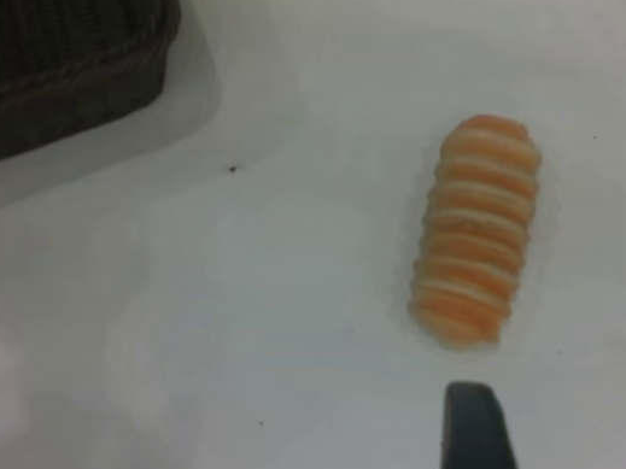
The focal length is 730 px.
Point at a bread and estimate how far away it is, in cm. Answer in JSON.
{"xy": [475, 234], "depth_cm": 42.0}
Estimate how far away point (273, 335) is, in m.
0.454
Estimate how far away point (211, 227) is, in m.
0.487
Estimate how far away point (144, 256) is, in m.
0.484
